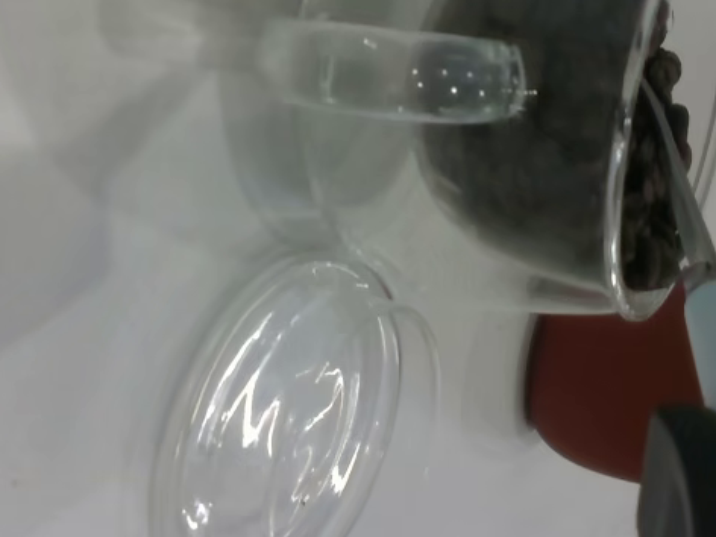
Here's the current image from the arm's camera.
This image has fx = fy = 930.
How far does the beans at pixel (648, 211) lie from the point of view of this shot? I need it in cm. About 18.8 centimeters from the camera.
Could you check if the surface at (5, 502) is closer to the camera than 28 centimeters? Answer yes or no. yes
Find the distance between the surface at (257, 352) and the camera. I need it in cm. The surface at (257, 352) sits about 21.7 centimeters away.
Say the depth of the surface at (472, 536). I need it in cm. Around 37.3 centimeters.
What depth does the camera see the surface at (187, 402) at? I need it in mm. About 199 millimeters.
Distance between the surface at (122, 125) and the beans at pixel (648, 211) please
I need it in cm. It's about 10.4 centimeters.
